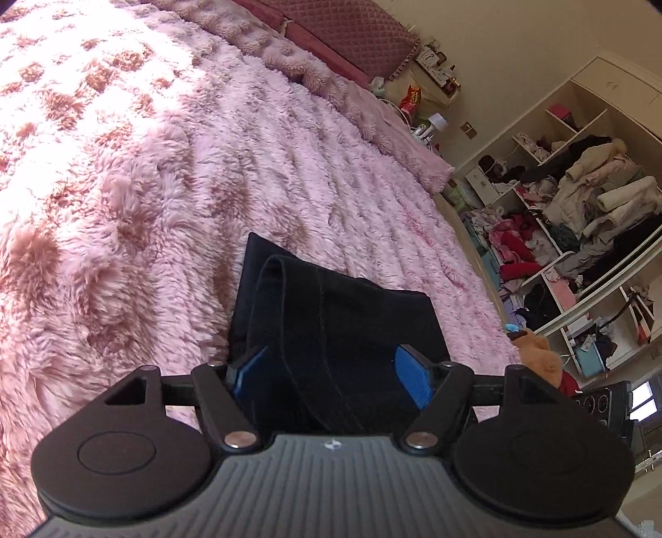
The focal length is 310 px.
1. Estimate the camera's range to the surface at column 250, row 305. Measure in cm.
19.8 cm
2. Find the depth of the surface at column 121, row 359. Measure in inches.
5.1 in
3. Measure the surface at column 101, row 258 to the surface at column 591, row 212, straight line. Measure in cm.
250.1 cm
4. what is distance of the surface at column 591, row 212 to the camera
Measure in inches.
62.4 in
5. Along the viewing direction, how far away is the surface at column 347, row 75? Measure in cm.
138.0 cm
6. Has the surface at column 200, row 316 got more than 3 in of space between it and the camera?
Yes
